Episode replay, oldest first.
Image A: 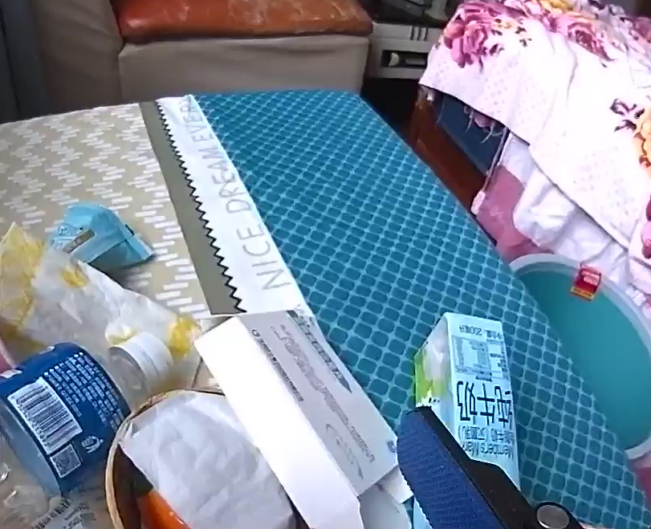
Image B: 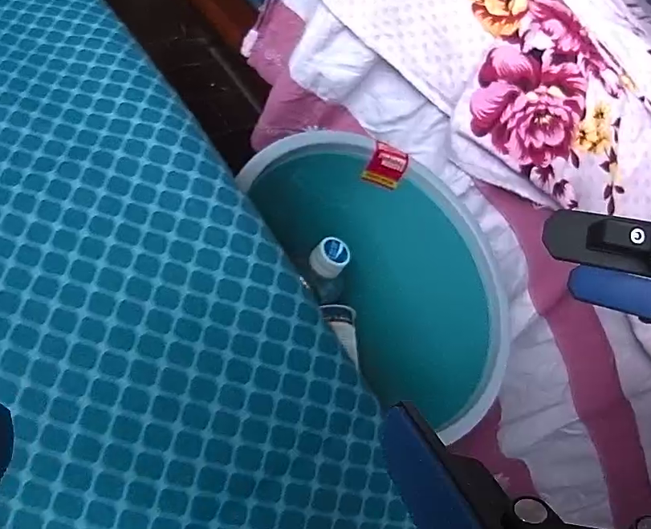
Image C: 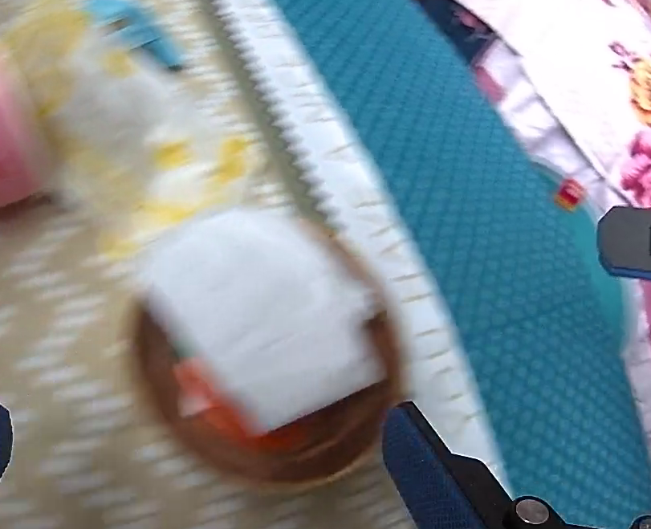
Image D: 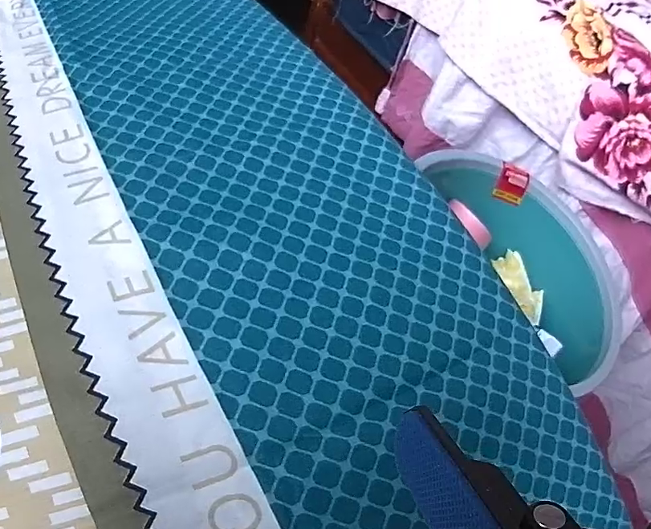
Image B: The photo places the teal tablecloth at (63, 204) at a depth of 7.6 inches.
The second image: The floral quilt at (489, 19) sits 16.3 inches from the camera.
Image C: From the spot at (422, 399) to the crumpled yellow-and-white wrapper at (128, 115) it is 7.3 inches.
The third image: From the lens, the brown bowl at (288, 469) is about 6.3 inches away.
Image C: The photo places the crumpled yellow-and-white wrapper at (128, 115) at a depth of 7.6 inches.
